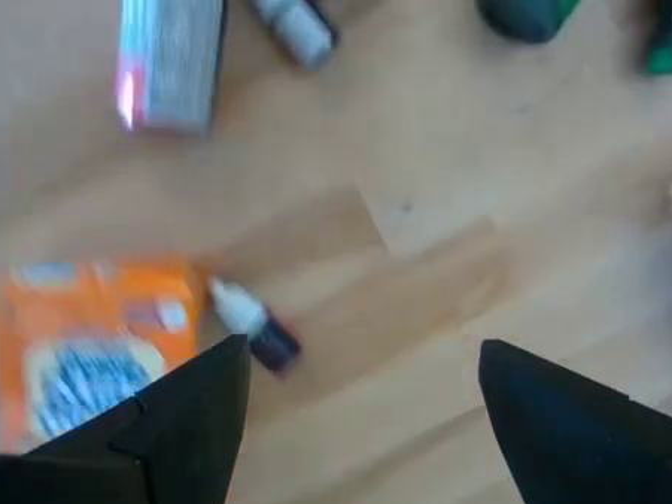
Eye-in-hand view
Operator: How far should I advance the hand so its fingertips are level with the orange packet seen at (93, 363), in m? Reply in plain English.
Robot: The orange packet seen at (93, 363): 0.056m.
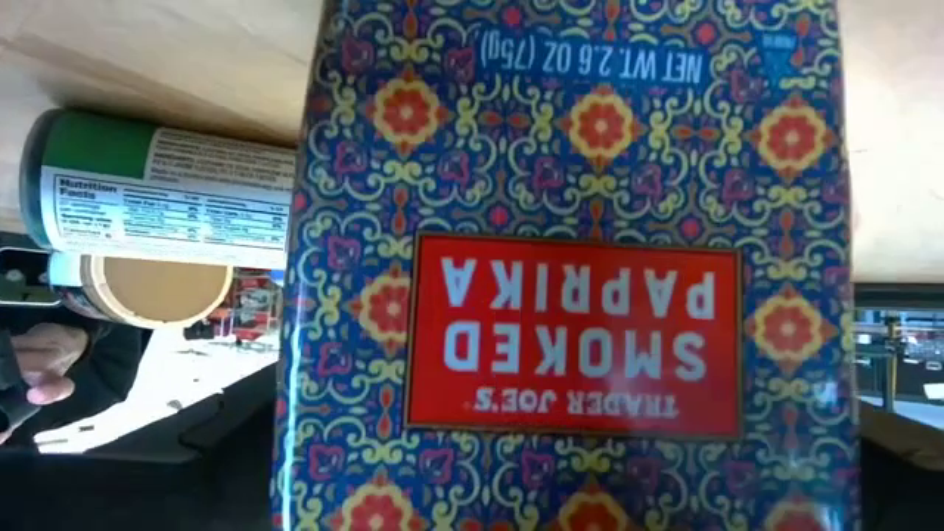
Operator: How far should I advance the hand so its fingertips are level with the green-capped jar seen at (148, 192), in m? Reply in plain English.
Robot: The green-capped jar seen at (148, 192): 0.012m.
